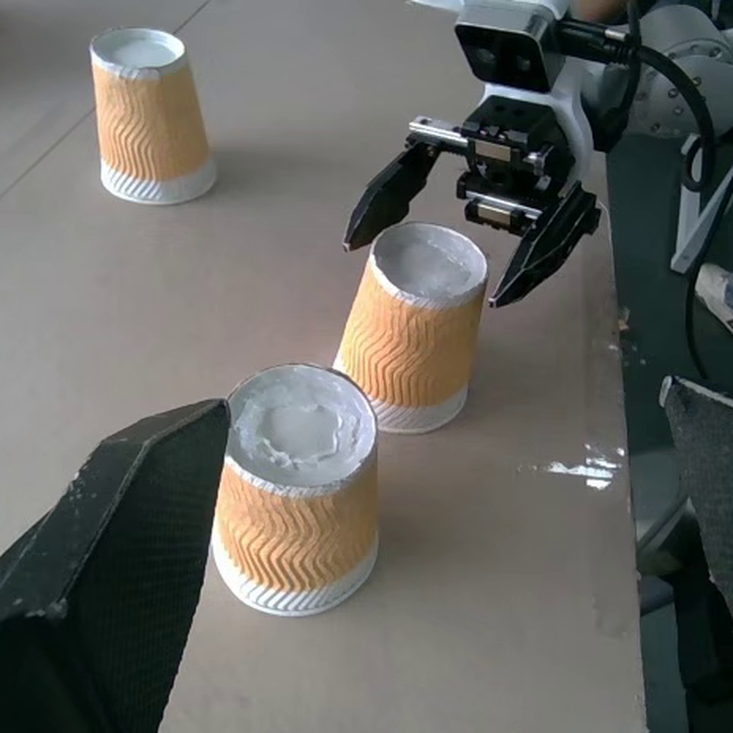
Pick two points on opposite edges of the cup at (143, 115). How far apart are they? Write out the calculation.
True size ≈ 5.8 cm
Opposite edges: (98, 120), (200, 111)
Size in pixels = sqrt((200 - 98)^2 + (120 - 111)^2) = 102 px
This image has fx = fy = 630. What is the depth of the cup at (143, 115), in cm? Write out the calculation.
Depth = focal length * true size / size in pixels = 630 * 5.8 / 102 = 35.8 cm
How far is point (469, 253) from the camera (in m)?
0.264
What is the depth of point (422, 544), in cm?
27.6
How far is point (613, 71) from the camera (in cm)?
29.8
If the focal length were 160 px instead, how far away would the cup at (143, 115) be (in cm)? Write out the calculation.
Depth = focal length * true size / size in pixels = 160 * 5.8 / 102 = 9.1 cm
